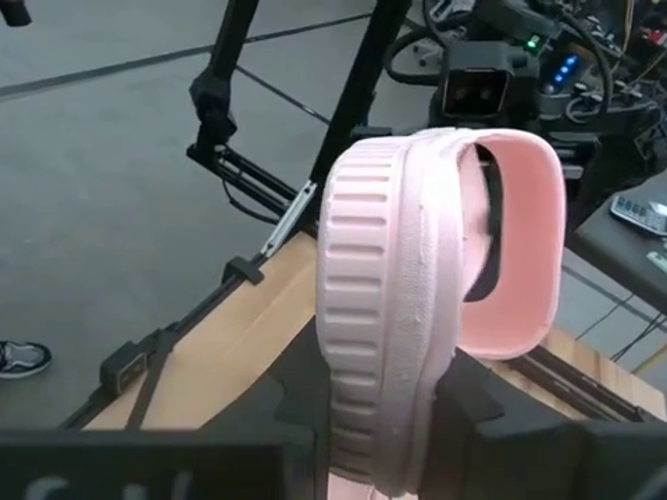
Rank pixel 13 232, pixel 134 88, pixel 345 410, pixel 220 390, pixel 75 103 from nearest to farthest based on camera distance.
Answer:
pixel 345 410, pixel 220 390, pixel 13 232, pixel 75 103, pixel 134 88

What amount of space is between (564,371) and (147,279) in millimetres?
1433

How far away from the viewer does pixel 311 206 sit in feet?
2.737

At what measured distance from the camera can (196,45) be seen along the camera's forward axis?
10.865 ft

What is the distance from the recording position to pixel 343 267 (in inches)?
3.20

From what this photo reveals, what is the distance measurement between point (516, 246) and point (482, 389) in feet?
0.230

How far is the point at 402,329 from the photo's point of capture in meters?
0.078

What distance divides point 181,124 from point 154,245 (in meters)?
0.980

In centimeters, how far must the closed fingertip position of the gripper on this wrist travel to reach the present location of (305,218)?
74.8

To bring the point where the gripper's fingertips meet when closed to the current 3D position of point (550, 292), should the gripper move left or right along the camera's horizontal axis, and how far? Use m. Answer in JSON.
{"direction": "right", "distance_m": 0.052}

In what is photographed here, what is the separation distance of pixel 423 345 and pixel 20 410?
1.538 m

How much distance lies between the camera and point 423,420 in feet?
0.259

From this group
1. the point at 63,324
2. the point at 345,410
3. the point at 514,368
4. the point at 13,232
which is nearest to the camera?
the point at 345,410

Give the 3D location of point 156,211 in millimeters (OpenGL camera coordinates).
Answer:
(-781, 168, -1964)

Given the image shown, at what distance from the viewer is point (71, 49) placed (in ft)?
8.826

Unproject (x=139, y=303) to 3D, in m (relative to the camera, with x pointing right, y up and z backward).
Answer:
(-0.704, -0.194, -1.613)

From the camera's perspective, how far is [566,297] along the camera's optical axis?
2.498 metres

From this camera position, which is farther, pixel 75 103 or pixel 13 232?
pixel 75 103

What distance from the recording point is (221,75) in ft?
2.532

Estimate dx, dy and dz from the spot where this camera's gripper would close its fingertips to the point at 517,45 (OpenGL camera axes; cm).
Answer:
(14.2, 18.7, -26.0)

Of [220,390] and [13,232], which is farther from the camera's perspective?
[13,232]

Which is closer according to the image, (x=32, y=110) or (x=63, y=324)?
(x=63, y=324)

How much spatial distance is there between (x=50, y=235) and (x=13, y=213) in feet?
0.591

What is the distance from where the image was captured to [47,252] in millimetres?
1632

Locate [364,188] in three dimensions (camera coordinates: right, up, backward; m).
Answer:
(0.006, 0.012, -0.085)

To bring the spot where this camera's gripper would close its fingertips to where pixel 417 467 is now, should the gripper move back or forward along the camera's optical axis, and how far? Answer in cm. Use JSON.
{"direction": "back", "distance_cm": 2.7}
